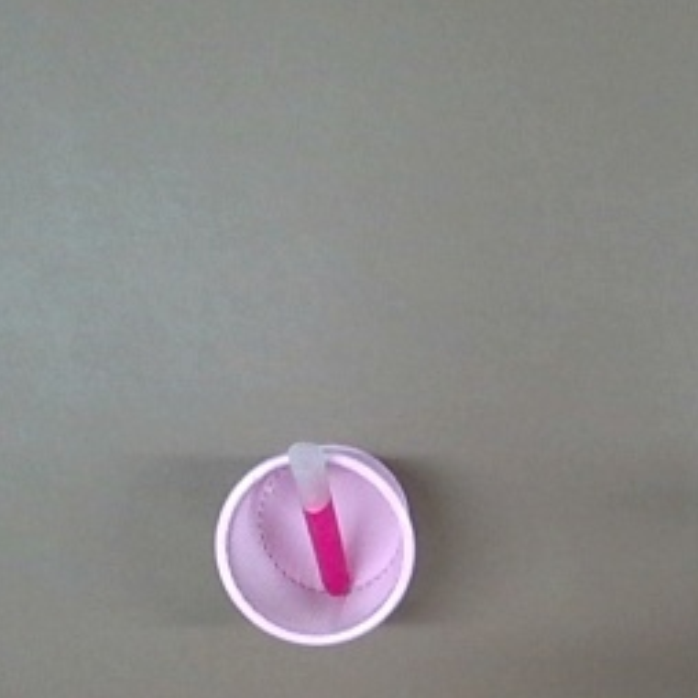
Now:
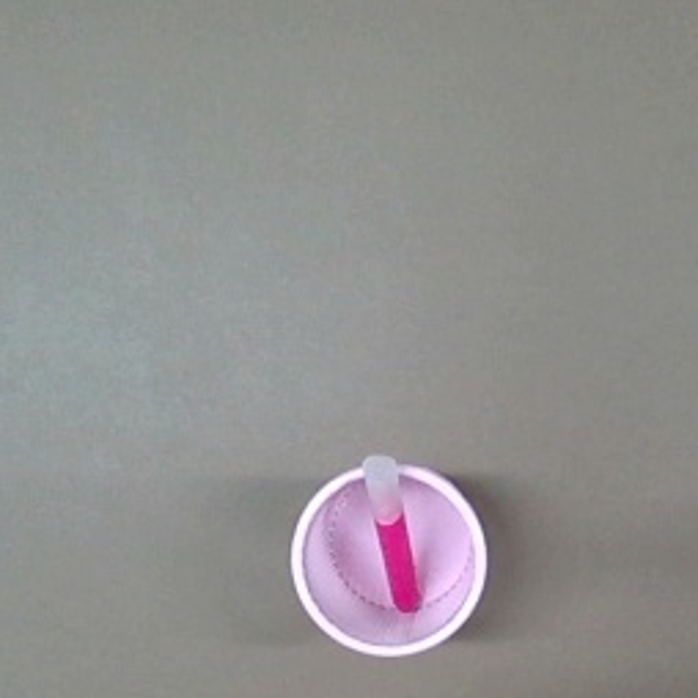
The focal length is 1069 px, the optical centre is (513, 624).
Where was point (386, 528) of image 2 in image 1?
[313, 516]
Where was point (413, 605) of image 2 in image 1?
[343, 589]
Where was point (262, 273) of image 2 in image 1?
[191, 244]
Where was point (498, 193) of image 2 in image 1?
[436, 170]
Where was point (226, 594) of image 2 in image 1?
[153, 574]
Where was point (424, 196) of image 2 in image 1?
[360, 170]
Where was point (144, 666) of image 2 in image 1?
[67, 645]
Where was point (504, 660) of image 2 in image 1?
[435, 645]
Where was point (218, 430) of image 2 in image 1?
[144, 405]
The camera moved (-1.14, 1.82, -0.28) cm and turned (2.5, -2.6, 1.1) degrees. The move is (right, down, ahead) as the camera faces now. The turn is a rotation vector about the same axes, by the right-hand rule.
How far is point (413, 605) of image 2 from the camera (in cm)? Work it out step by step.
In image 1: (343, 589)
Lens distortion: small
With the camera's turn undone = (343, 589) rotated by (-2.5, 2.6, -1.1) degrees = (392, 639)
Parallax in y = 639 - 605 = 34 px
Pixels from centre = 639 - 624 = 15 px
Depth = (focal length * move down - pixels from centre * move ahead) / parallax = (1069 * 1.82 - 15 * (-0.28)) / 34 = (1945.58 - (-4.2)) / 34 = 1949.78 / 34 = 57.3 cm
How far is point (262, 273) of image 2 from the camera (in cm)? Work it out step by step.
In image 1: (191, 244)
Lens distortion: small
With the camera's turn undone = (191, 244) rotated by (-2.5, 2.6, -1.1) degrees = (241, 306)
Parallax in y = 306 - 273 = 33 px
Pixels from centre = 306 - 624 = -318 px
Depth = (focal length * move down - pixels from centre * move ahead) / parallax = (1069 * 1.82 - (-318) * (-0.28)) / 33 = (1945.58 - 89.04) / 33 = 1856.54 / 33 = 56.3 cm
